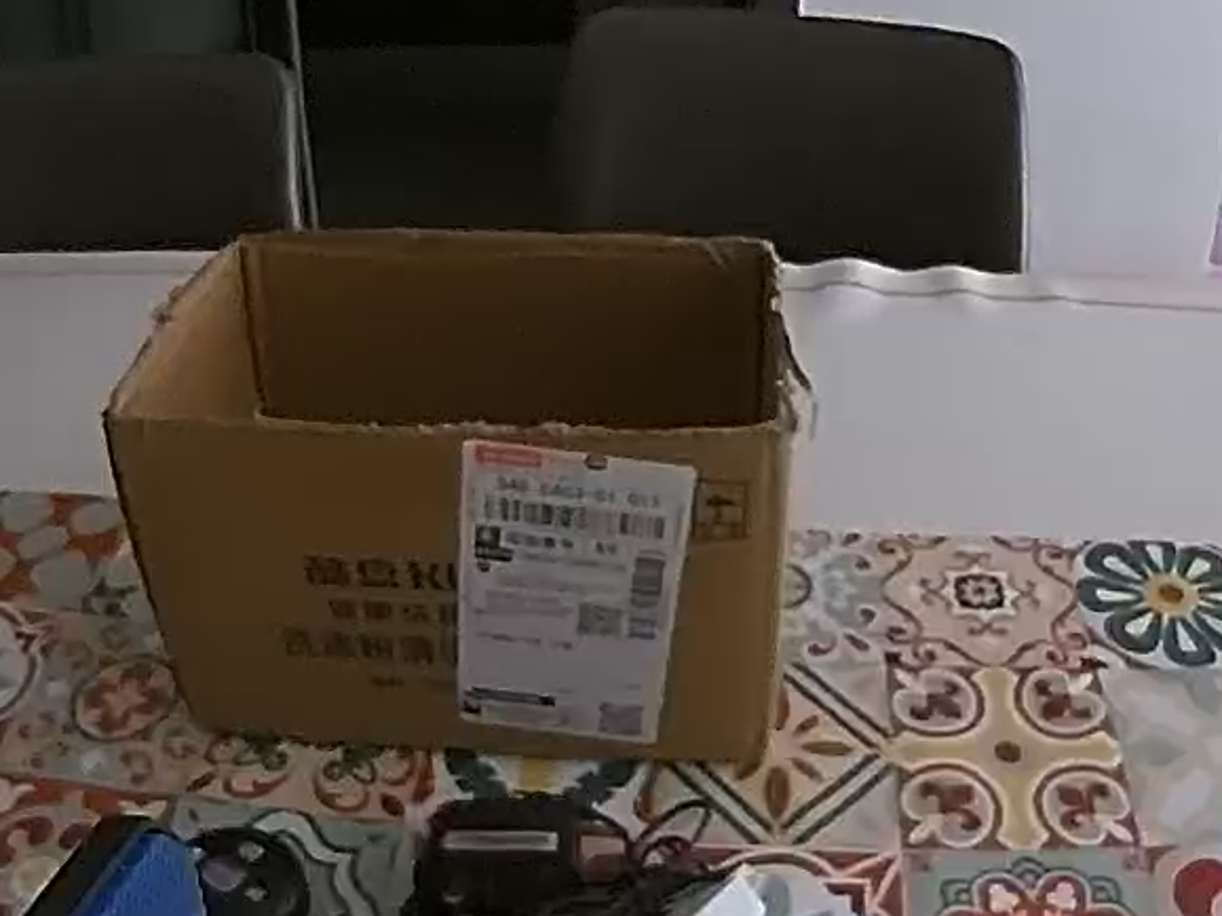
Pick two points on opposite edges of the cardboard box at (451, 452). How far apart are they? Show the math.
Physical size: about 20.7 cm
Edge pixels: (438, 744), (461, 236)
Apparent size = sqrt((461 - 438)^2 + (744 - 236)^2) = 509 px
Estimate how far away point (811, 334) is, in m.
0.784
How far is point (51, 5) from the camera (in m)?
1.725
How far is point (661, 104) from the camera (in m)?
1.006
